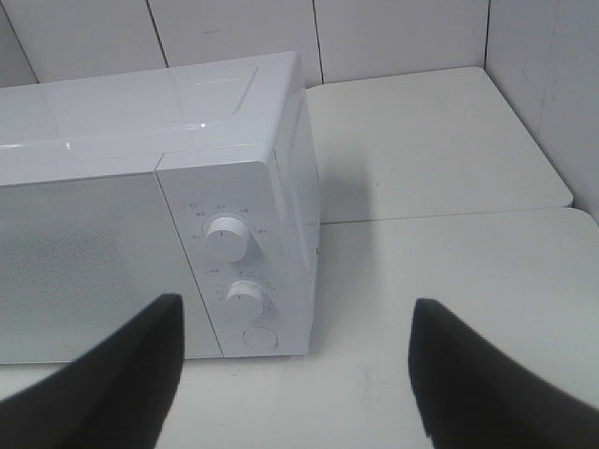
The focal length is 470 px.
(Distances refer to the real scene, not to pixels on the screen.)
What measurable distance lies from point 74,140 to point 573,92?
611 millimetres

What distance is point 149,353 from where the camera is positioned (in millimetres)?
92

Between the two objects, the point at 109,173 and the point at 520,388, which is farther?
the point at 109,173

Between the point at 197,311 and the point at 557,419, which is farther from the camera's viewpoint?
the point at 197,311

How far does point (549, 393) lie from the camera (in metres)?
0.08

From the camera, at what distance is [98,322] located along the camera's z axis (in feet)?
1.55

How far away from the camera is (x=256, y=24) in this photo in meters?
1.00

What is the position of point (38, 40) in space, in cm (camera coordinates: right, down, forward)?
(-58.2, -37.3, 105.5)

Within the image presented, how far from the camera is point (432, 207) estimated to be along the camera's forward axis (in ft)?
2.18

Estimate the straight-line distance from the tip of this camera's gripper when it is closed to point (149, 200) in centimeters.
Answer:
28.9

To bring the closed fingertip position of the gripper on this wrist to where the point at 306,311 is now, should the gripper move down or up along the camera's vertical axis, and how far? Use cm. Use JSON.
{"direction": "down", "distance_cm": 7.3}

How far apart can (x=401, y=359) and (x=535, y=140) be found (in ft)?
1.58

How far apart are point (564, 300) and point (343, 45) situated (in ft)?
2.32

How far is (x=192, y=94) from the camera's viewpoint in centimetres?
48.5

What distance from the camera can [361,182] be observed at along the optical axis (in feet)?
2.43

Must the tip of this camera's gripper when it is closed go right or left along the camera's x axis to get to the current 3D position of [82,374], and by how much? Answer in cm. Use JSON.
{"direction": "left", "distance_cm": 3.6}

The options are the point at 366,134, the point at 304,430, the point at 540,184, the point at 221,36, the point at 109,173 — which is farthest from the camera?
the point at 221,36

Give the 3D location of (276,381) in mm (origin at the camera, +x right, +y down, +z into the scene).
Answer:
(-24, 177, 479)

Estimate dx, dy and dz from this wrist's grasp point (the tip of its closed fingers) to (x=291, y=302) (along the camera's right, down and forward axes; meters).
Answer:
(-0.008, 0.057, 0.318)

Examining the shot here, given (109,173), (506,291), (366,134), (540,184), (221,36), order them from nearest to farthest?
(109,173) → (506,291) → (540,184) → (366,134) → (221,36)

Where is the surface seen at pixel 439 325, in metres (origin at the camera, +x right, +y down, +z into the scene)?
(0.031, 0.026, 0.103)

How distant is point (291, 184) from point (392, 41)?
689mm

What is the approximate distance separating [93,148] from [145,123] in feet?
0.18

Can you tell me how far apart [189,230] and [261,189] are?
7.6 cm

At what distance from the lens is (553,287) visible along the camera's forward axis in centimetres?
52.3

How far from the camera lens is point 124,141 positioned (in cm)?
41.1

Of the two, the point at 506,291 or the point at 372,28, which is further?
the point at 372,28
